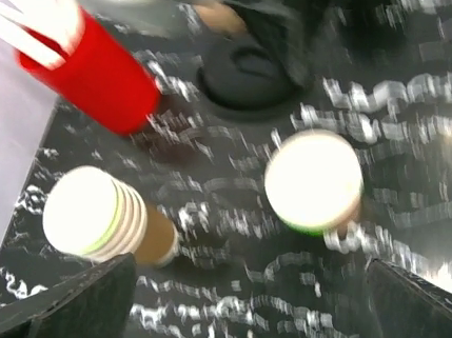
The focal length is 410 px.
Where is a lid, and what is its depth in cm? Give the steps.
Pixel: (80, 209)
Endpoints: (72, 254), (89, 166)
Apparent size = √((89 − 72)² + (254 − 166)²) = 90 px
Real size ≈ 9.0 cm
Distance from the camera = focal length × real size ÷ apparent size = 410 × 9.0 ÷ 90 = 41.0 cm
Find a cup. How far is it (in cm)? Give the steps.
Pixel: (314, 174)
Endpoints: (313, 130), (313, 235)
Apparent size = 235 − 130 = 105 px
Real size ≈ 9.9 cm
Distance from the camera = focal length × real size ÷ apparent size = 410 × 9.9 ÷ 105 = 38.7 cm
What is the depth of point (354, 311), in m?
0.418
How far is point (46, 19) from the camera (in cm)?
50.8
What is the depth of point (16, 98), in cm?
62.8
